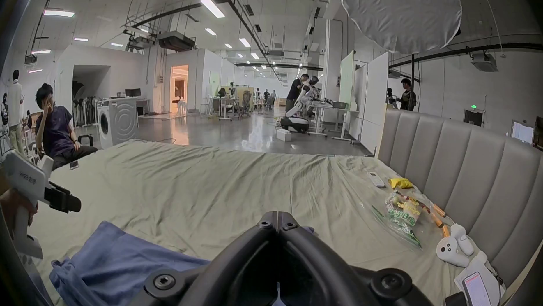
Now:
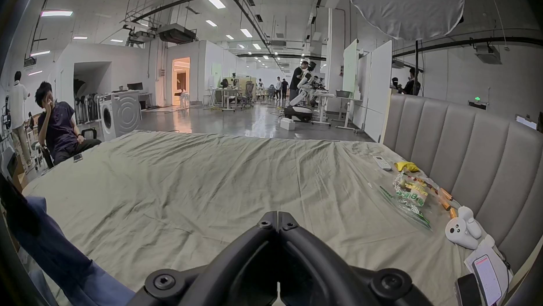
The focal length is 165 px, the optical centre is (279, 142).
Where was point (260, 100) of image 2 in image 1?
[257, 109]
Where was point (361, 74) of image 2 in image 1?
[357, 85]
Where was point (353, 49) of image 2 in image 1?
[350, 60]
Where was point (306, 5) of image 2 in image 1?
[304, 15]
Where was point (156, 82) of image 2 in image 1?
[154, 89]
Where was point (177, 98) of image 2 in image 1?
[175, 105]
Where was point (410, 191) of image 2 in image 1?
[402, 210]
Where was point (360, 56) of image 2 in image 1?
[357, 67]
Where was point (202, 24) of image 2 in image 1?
[201, 32]
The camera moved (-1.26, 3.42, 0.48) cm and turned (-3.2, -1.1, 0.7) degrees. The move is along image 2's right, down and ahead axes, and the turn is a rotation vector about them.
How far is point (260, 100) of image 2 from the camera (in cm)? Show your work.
Same point in image 1: (257, 109)
Lens distortion: small
Without the rotation = (257, 109) rotated by (3.2, 1.1, -0.7) degrees = (259, 100)
Disparity in x = 259 - 260 = -1 px, too small to triangulate
Depth ~ 695.8 cm
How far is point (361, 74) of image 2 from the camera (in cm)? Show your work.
Same point in image 1: (357, 85)
Lens distortion: too large to triangulate
Depth ~ 343.0 cm
